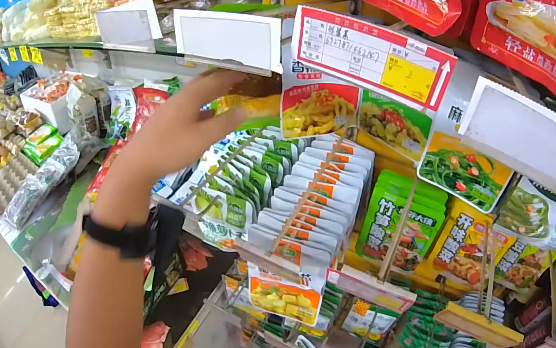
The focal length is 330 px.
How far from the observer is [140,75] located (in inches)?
45.30

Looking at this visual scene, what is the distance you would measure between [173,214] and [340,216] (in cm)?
22.8

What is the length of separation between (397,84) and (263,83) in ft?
1.19

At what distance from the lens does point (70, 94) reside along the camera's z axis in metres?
1.18

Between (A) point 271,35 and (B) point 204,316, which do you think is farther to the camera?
(B) point 204,316

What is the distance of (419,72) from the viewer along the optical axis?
0.17 m

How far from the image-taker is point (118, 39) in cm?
26.5

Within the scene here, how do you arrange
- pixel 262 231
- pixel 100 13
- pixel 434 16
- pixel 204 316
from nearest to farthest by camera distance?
pixel 434 16 < pixel 100 13 < pixel 262 231 < pixel 204 316

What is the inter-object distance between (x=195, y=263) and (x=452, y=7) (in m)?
0.78

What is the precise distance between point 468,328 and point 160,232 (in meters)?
0.35

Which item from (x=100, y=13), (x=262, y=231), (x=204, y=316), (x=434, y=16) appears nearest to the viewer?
(x=434, y=16)

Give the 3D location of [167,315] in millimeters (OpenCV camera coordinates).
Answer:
(-262, 326, 676)

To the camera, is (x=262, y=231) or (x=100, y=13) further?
(x=262, y=231)

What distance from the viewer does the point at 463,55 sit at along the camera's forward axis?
1.054ft

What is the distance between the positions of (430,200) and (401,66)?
345mm

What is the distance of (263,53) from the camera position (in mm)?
209

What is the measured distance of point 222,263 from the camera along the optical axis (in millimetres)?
797

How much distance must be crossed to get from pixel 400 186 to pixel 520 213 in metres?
0.20

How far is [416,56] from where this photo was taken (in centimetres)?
16.0

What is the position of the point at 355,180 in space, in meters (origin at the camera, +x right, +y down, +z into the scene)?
(0.119, 0.009, 0.491)

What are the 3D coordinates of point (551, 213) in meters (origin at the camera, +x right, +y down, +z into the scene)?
(0.319, 0.041, 0.278)

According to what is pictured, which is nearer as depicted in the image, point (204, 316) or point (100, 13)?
point (100, 13)

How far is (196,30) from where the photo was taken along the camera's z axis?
222 mm
